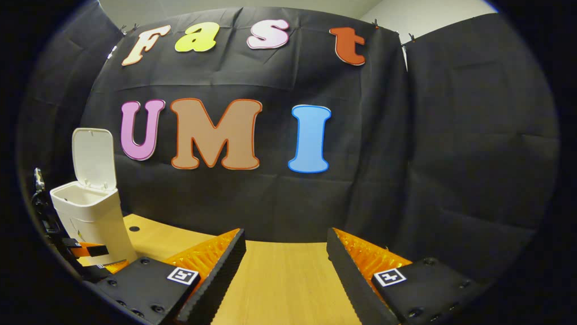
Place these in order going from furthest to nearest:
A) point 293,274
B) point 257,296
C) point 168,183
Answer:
point 168,183 > point 293,274 > point 257,296

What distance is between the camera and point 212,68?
666 millimetres

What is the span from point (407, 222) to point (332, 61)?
906 millimetres

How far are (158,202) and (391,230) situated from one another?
3.623 feet

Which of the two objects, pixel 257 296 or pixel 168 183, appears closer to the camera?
pixel 257 296

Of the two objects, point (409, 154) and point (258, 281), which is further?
point (409, 154)

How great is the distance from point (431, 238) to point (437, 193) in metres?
0.218

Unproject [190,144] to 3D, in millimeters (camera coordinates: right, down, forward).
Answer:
(-378, -82, 649)

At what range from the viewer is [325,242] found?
0.741m

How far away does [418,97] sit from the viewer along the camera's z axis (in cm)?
70.5

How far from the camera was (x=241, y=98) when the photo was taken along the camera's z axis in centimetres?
66.6

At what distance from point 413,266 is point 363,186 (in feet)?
2.348

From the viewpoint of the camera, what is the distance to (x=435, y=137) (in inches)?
24.60

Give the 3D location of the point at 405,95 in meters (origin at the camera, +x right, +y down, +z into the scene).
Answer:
(0.579, -0.371, 0.735)

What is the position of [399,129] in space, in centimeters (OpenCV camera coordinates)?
(50.9, -17.4, 74.2)

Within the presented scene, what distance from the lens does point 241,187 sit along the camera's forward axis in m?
0.691

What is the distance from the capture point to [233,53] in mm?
678

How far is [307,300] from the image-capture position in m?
0.363

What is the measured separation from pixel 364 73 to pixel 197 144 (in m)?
0.811

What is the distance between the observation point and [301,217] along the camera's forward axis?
0.720 m

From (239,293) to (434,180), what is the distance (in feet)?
2.797

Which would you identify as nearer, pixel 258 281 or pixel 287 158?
pixel 258 281

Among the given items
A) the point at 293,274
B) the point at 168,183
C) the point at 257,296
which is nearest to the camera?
the point at 257,296
